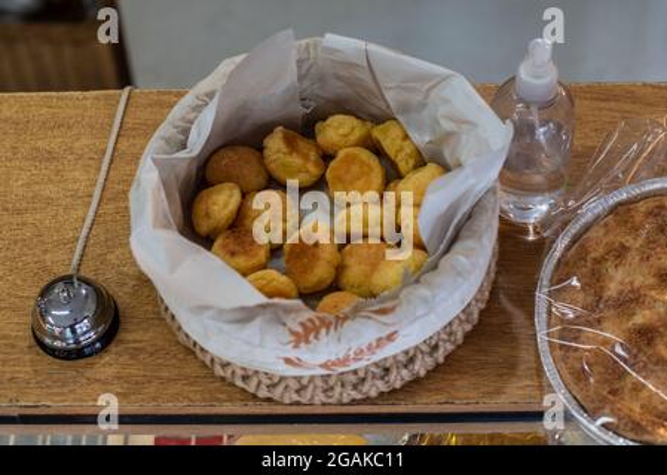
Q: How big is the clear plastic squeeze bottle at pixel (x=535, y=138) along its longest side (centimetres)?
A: 20 centimeters
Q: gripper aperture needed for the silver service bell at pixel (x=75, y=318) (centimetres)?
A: 8 centimeters
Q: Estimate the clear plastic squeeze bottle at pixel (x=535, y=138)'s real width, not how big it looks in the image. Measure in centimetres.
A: 6 centimeters
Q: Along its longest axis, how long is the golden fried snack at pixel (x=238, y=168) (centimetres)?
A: 6 centimeters
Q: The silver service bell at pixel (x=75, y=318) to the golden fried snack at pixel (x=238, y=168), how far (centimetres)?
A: 22 centimeters
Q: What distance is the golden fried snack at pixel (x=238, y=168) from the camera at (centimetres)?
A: 152 centimeters
